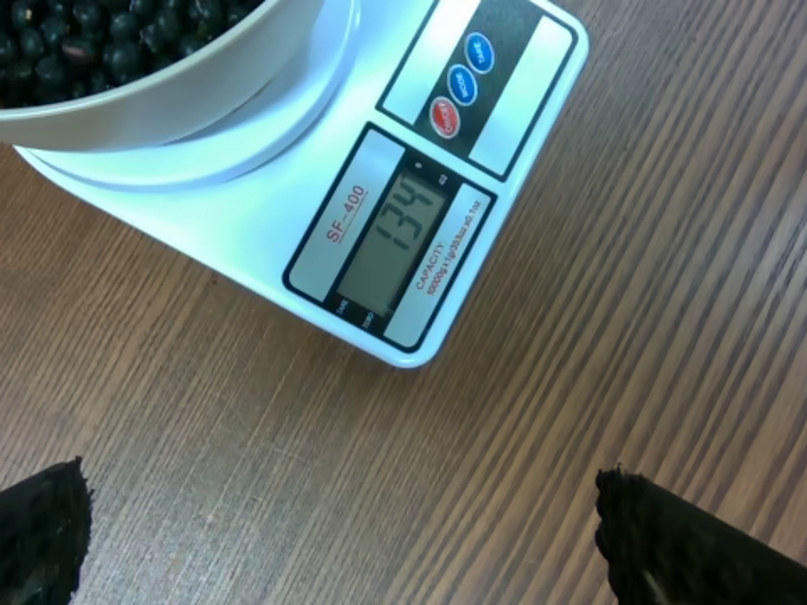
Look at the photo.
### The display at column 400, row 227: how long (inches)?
2.0

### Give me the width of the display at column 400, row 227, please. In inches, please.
0.8

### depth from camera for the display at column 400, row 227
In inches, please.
7.9

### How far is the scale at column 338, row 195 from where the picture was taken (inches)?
7.8

